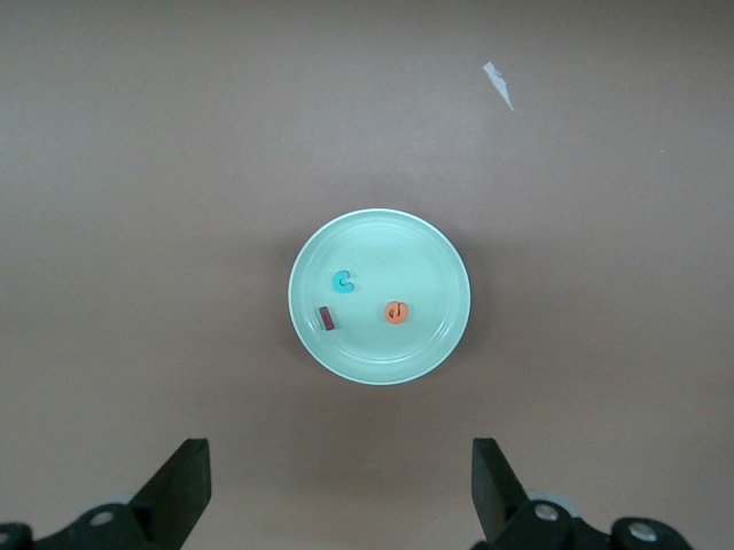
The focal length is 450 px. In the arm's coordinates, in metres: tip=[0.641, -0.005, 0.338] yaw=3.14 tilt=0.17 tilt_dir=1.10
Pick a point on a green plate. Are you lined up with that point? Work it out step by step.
Green plate: at (398, 258)
Going straight down, the gripper lands at: (385, 262)
Error right in the picture ≈ 0.015 m
Error up in the picture ≈ 0.004 m
Picture right, in the arm's axes = (cos(yaw), sin(yaw)) = (cos(3.14), sin(3.14)) = (-1.000, 0.002)
Picture up, in the arm's axes = (-sin(yaw), cos(yaw)) = (-0.002, -1.000)
Move = error right × picture right + error up × picture up = 0.015 × (-1.000, 0.002) + 0.004 × (-0.002, -1.000) = (-0.015, -0.004) m
Target = tip + move = (0.641, -0.005) + (-0.015, -0.004) = (0.626, -0.009) m
Length of the move = √((-0.015)² + (-0.004)²) = 0.016 m
Lined up (within 0.02 m)? 0.016 < 0.02, so yes
